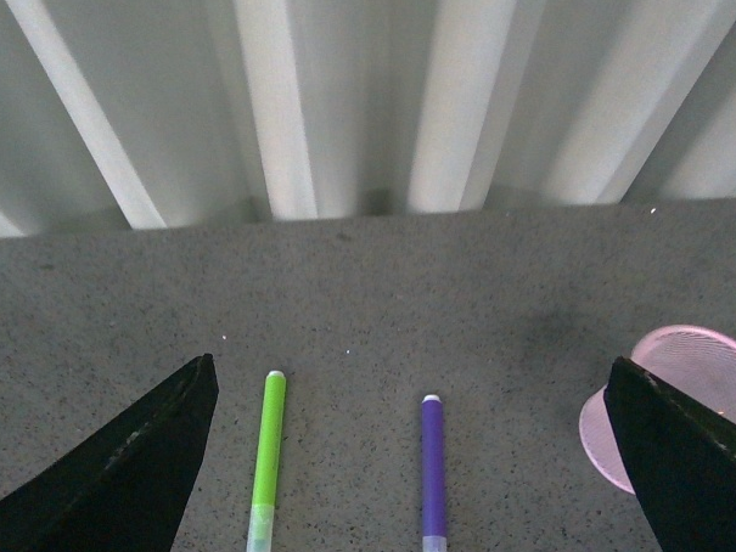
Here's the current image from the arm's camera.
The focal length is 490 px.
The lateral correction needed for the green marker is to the left.
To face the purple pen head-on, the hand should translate 4 cm to the right and 23 cm down.
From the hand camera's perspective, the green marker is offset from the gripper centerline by 21 cm down.
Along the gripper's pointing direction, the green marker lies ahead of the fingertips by 15 cm.
